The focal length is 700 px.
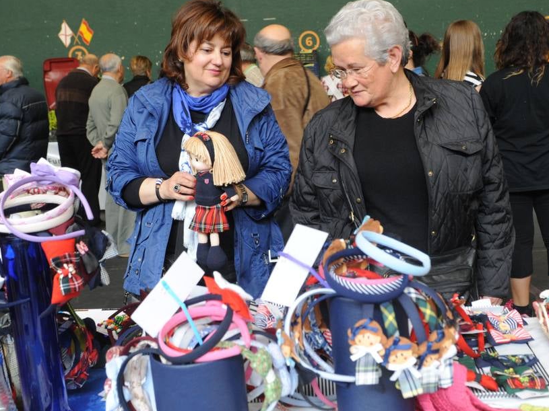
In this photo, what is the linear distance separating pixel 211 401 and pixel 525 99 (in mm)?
2395

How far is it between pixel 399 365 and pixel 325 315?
253 mm

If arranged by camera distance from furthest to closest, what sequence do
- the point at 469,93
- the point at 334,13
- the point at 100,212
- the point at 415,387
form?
the point at 334,13 → the point at 100,212 → the point at 469,93 → the point at 415,387

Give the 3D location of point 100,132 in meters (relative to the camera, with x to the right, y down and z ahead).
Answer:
(-1.38, -0.58, 5.69)

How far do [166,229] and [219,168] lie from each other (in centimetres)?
25

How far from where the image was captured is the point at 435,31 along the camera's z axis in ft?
28.8

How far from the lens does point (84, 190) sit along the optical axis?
5988 mm

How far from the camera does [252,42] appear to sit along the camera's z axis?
8501 millimetres

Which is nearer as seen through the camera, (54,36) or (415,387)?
(415,387)

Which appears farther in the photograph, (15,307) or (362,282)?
(15,307)

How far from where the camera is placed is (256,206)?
6.48 feet

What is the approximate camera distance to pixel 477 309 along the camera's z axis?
1712 mm

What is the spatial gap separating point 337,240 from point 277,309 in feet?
1.16

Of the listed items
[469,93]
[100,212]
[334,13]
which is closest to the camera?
[469,93]

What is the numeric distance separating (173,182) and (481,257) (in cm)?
86

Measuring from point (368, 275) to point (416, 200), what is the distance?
0.71 meters

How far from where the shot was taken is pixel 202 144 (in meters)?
1.82

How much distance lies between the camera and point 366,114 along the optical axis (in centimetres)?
187

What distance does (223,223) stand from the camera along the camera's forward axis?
6.01ft

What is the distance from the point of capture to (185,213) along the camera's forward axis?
1905 millimetres

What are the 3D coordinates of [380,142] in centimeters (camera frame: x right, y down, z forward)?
(28, -17, 183)

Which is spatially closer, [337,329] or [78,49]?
[337,329]

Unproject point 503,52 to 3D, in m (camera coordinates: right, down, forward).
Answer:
(1.02, -0.68, 3.07)
